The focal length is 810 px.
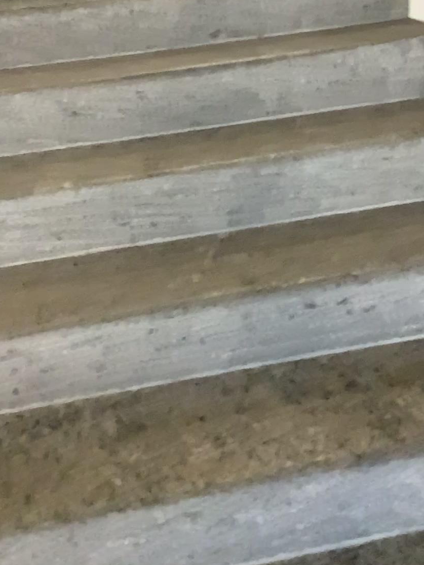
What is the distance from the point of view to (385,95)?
1936 millimetres

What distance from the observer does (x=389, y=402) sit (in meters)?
1.33

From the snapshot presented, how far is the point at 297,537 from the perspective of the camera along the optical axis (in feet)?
4.15

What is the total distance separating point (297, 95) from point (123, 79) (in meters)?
0.41

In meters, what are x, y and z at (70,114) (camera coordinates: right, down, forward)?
(-0.32, -0.39, 1.84)

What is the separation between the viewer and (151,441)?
131cm

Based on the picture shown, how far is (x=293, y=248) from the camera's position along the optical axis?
1.56m

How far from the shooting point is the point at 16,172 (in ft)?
5.68

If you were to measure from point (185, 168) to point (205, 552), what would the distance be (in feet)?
2.47

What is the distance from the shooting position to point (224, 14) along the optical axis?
6.90ft

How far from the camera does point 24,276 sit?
1.58 metres

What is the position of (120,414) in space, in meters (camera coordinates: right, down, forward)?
(-0.15, 0.22, 1.39)

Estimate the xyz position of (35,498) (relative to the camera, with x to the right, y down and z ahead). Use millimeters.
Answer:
(-255, 311, 1218)

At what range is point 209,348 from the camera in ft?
4.77
